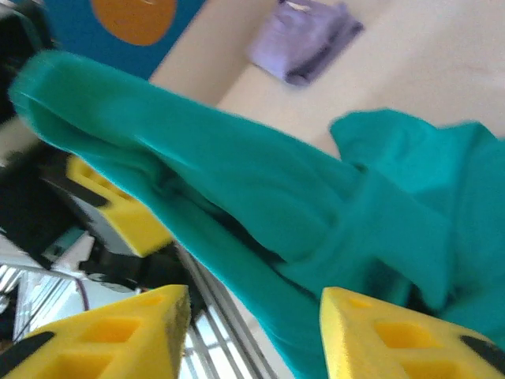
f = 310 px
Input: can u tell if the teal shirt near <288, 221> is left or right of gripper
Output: right
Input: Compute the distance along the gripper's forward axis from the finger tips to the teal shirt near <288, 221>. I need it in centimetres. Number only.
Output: 3.4
